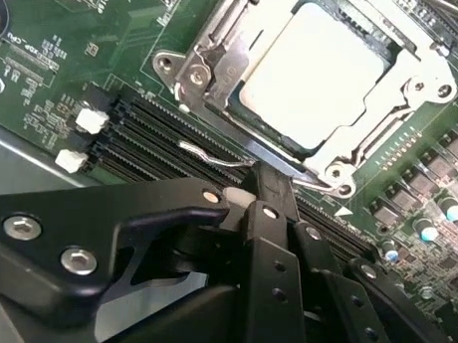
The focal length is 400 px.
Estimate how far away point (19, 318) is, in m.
0.067
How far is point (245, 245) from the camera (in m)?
0.101
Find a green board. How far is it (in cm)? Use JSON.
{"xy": [42, 81], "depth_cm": 15.6}
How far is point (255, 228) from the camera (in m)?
0.109
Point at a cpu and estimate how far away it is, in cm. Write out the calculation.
Position in the image: (315, 70)
Edge pixels: (278, 131), (351, 32)
Apparent size = √((351 − 278)² + (131 − 32)²) = 123 px
Real size ≈ 4.4 cm
Distance from the camera = focal length × real size / apparent size = 400 × 4.4 / 123 = 14.3 cm
